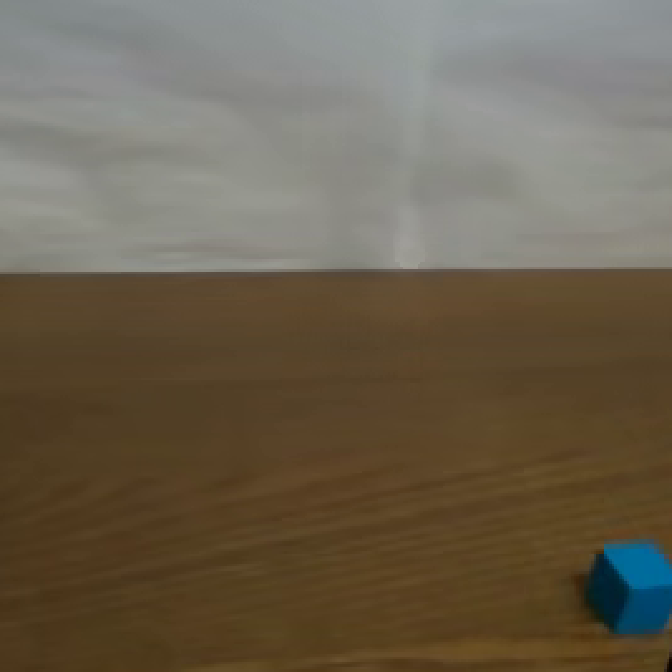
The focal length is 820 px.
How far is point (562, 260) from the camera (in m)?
0.705
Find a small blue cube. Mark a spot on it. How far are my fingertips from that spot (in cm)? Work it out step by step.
Where the fingertips would meet: at (265, 666), depth ≈ 9.6 cm
Small blue cube: at (638, 585), depth ≈ 33.5 cm
Ahead = object depth − fingertip depth = 33.5 − 9.6 = 23.9 cm
Right of the fingertips ≈ 15.4 cm
Down from the fingertips ≈ 5.5 cm
Distance = √(ahead² + right² + down²) = √(23.9² + 15.4² + 5.5²) = 29.0 cm
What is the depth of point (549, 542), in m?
0.393
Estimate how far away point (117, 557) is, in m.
0.363
